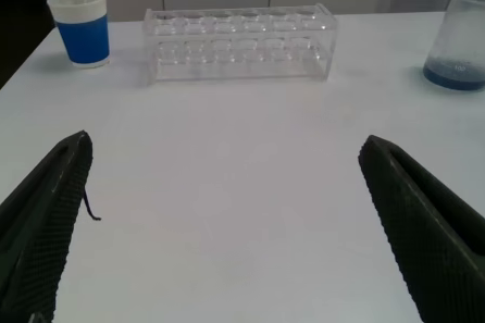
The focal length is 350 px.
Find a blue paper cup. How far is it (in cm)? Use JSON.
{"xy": [76, 5], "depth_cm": 44.4}
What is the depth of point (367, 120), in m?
0.389
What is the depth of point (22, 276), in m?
0.070
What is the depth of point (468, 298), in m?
0.070
